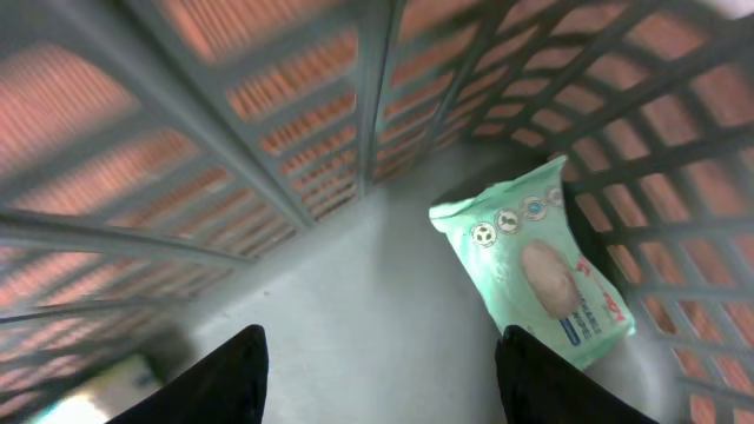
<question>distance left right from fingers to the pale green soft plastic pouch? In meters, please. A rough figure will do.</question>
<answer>To be in line with the pale green soft plastic pouch, the fingertips should slide 0.09 m right.</answer>
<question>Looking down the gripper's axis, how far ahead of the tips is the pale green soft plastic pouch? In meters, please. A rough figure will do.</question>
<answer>To be level with the pale green soft plastic pouch, the gripper must still advance 0.10 m.</answer>
